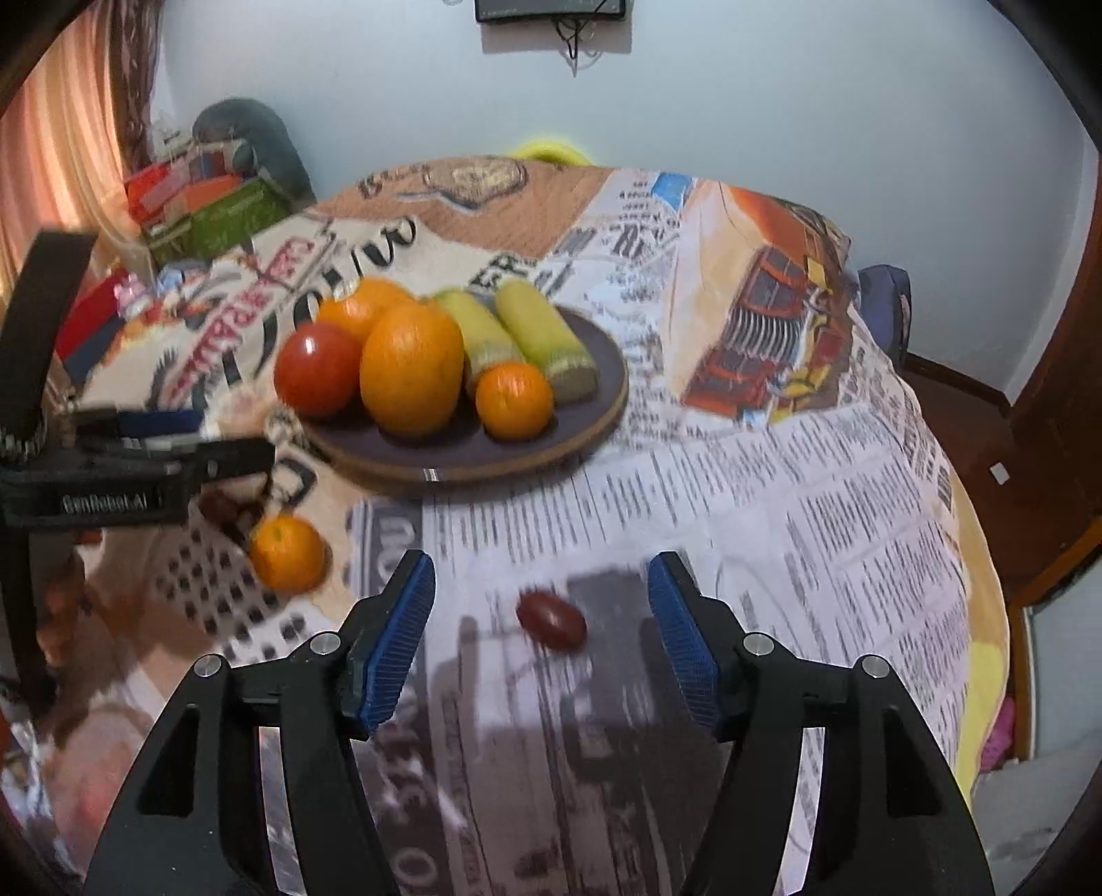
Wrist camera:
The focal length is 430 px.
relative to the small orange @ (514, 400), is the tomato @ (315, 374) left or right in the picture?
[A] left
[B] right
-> [A]
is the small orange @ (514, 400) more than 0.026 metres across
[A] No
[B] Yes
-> [B]
